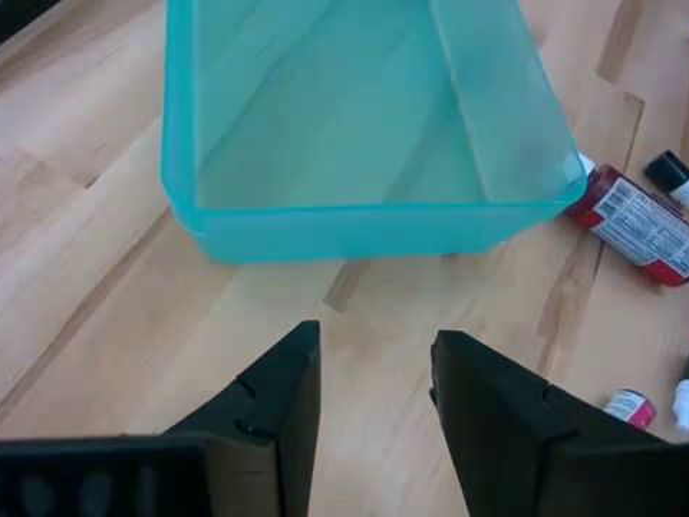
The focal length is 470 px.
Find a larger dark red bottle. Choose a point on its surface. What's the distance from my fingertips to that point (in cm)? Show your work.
Where the fingertips would meet: at (382, 344), depth ≈ 11.0 cm
Larger dark red bottle: at (645, 227), depth ≈ 25.6 cm
Ahead = object depth - fingertip depth = 25.6 - 11.0 = 14.6 cm
Right of the fingertips ≈ 16.0 cm
Down from the fingertips ≈ -3.9 cm
Distance = √(ahead² + right² + down²) = √(14.6² + 16.0² + (-3.9)²) = 22.0 cm
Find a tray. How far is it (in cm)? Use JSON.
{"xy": [350, 131], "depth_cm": 28.1}
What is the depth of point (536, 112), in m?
0.243
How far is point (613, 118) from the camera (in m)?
0.332
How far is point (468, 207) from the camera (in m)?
0.204
